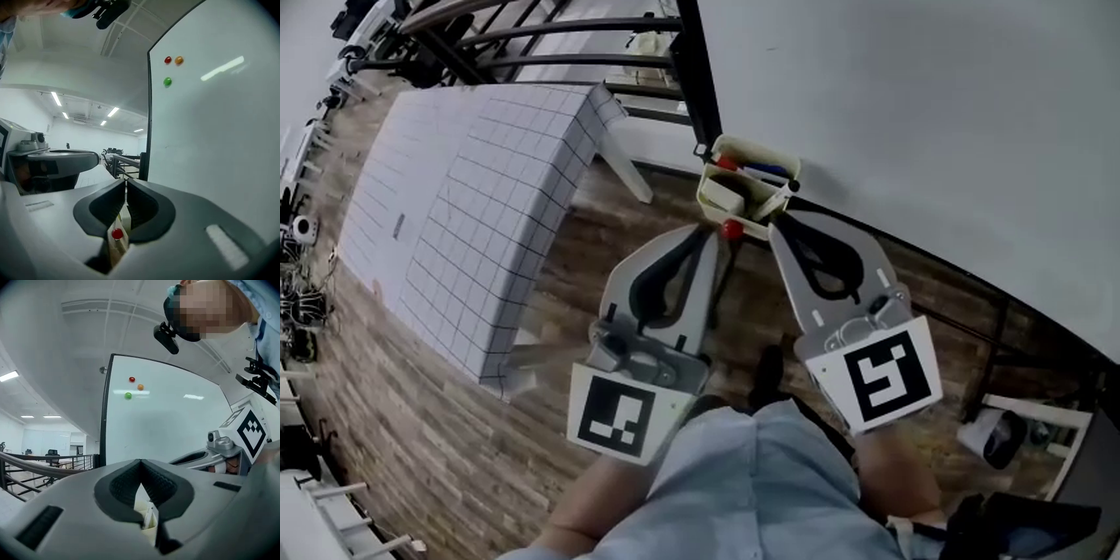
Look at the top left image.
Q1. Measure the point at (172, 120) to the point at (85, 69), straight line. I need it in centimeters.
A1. 223.7 centimeters

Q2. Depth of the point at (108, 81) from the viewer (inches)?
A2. 63.3 inches

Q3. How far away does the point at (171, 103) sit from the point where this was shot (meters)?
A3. 0.223 meters

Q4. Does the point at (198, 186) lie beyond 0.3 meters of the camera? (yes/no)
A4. no

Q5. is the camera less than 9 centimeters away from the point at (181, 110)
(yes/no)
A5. no

